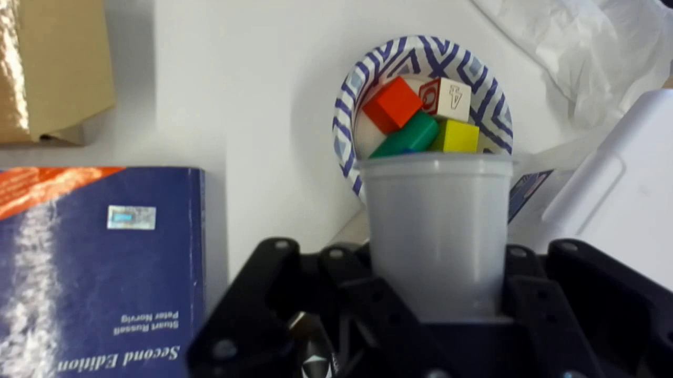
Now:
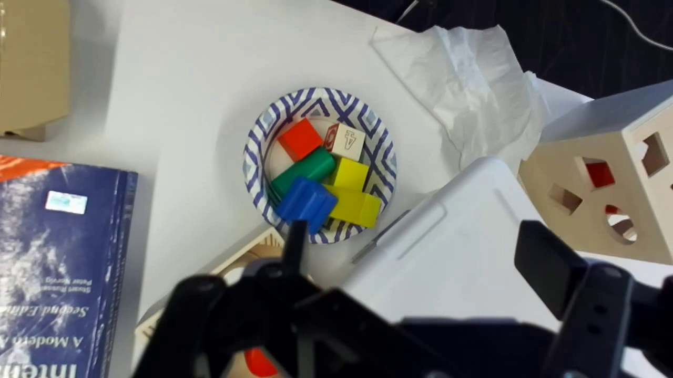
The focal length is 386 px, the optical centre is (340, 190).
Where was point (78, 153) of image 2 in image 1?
[130, 153]
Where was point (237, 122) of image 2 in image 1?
[312, 93]
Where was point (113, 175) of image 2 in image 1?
[183, 176]
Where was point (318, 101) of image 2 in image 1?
[411, 53]
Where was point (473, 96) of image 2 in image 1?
[585, 26]
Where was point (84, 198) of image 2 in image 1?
[152, 210]
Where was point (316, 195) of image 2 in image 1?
hidden
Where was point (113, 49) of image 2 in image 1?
[153, 18]
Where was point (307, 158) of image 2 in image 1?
[407, 126]
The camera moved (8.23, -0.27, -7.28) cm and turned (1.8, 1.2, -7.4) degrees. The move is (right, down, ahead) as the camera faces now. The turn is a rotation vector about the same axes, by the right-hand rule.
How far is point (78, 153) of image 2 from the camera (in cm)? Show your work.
Match in image 1: (130, 153)
Lens distortion: small
Without the rotation = (130, 153) rotated by (-1.8, -1.2, 7.4) degrees = (126, 137)
Shift in x = 126 - 78 = 48 px
Pixels from centre = 126 - 340 = -214 px
Depth = (focal length * move right - pixels from centre * move ahead) / shift = (386 * 8.23 - (-214) * (-7.28)) / 48 = (3176.78 - 1557.92) / 48 = 1618.86 / 48 = 33.7 cm
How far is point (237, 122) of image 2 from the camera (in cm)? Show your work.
Match in image 1: (312, 93)
Lens distortion: small
Without the rotation = (312, 93) rotated by (-1.8, -1.2, 7.4) degrees = (316, 102)
Shift in x = 316 - 237 = 79 px
Pixels from centre = 316 - 340 = -24 px
Depth = (focal length * move right - pixels from centre * move ahead) / shift = (386 * 8.23 - (-24) * (-7.28)) / 79 = (3176.78 - 174.72) / 79 = 3002.06 / 79 = 38.0 cm
